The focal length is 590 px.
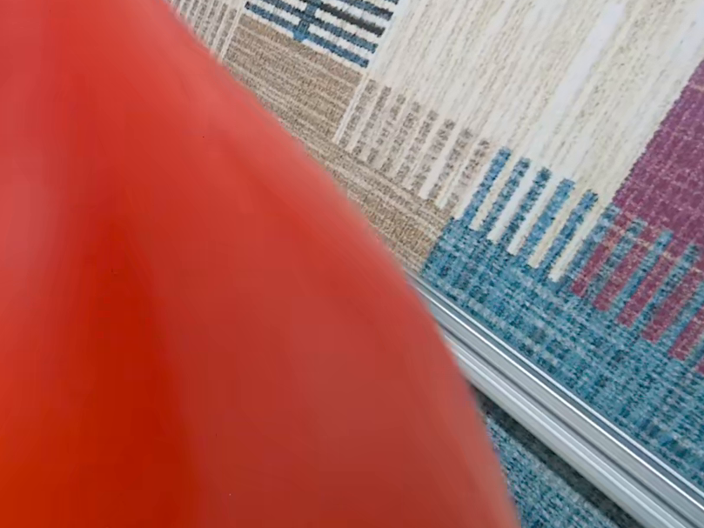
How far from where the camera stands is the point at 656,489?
41.4 centimetres

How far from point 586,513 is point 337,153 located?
29.7cm

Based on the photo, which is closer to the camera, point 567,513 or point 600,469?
point 600,469

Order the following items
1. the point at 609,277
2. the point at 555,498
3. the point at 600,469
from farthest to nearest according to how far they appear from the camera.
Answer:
1. the point at 555,498
2. the point at 609,277
3. the point at 600,469

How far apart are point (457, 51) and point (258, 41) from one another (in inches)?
7.74

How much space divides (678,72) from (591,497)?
0.865 ft

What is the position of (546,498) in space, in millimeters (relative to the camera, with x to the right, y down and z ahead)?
(121, 147, 493)

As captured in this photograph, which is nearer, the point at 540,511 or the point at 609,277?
the point at 609,277

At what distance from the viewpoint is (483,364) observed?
0.46 meters

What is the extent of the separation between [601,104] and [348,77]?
190mm

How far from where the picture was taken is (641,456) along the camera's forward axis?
429 millimetres

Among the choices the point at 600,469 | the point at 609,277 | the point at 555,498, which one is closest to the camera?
the point at 600,469

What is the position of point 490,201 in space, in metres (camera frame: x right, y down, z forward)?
(0.095, -0.047, 0.489)

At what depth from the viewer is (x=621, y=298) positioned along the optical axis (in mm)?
459

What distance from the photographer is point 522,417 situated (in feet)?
1.45

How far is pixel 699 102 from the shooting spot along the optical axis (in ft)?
1.40

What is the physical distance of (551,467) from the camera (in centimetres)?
49.0

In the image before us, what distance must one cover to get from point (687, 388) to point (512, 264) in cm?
11.4

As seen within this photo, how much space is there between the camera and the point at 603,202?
0.46m

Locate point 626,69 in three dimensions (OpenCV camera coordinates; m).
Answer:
(0.169, -0.123, 0.441)

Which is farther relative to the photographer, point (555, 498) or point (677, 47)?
point (555, 498)

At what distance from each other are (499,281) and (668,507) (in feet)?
0.49

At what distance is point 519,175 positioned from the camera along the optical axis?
47.7cm
